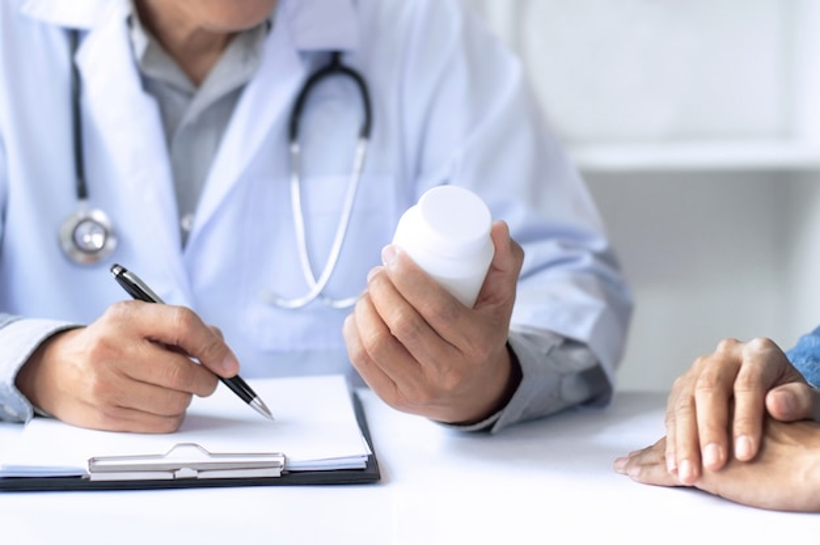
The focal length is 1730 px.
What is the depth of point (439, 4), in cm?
143.8
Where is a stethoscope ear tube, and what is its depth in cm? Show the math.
Location: (349, 195)
Endpoints: (309, 303), (338, 51)
Size in pixels = sqrt((338 - 309)**2 + (303 - 51)**2) = 254 px
Actual size ~ 19.7 cm
Distance = focal length * actual size / size in pixels = 1730 * 19.7 / 254 = 134.2 cm
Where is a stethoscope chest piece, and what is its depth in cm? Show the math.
Location: (88, 236)
Endpoints: (83, 203), (92, 263)
Size in pixels = sqrt((92 - 83)**2 + (263 - 203)**2) = 61 px
Actual size ~ 4.6 cm
Distance = focal length * actual size / size in pixels = 1730 * 4.6 / 61 = 130.5 cm
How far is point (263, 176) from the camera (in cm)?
134.7
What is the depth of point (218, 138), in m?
1.365
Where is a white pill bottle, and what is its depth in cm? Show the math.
Location: (449, 239)
Endpoints: (428, 190), (474, 303)
Size in pixels = sqrt((474 - 428)**2 + (303 - 190)**2) = 122 px
Actual size ~ 6.6 cm
Distance = focal length * actual size / size in pixels = 1730 * 6.6 / 122 = 93.6 cm
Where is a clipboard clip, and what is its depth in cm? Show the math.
Location: (185, 464)
Endpoints: (88, 467), (282, 461)
Size in pixels = sqrt((282 - 88)**2 + (467 - 461)**2) = 194 px
Actual size ~ 11.0 cm
Distance = focal length * actual size / size in pixels = 1730 * 11.0 / 194 = 98.1 cm
